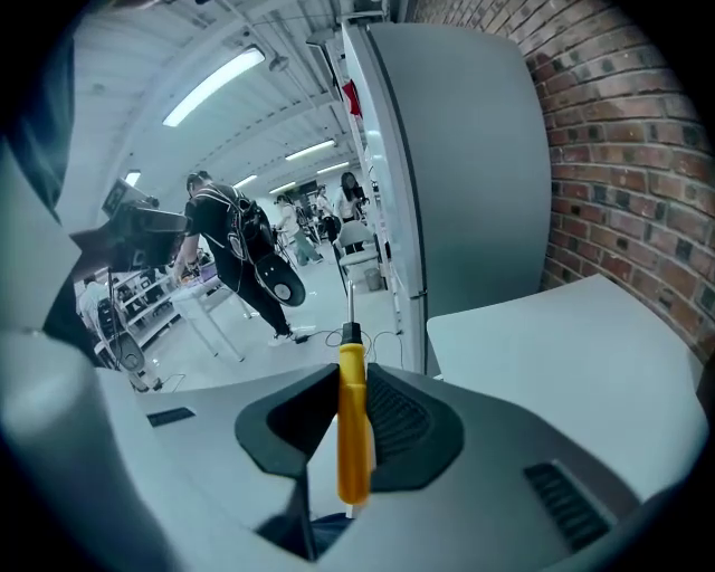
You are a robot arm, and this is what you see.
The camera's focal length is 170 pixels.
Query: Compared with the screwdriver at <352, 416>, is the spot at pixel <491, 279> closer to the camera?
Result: No
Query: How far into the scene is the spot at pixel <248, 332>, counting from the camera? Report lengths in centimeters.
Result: Approx. 178.4 centimeters
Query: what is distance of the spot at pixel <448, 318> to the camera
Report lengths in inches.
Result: Approx. 13.5 inches
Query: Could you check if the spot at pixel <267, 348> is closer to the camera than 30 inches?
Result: No
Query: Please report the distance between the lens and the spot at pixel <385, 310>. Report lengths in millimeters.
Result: Approx. 1618 millimeters
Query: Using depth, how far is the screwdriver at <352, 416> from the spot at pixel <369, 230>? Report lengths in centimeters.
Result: Approx. 202.7 centimeters
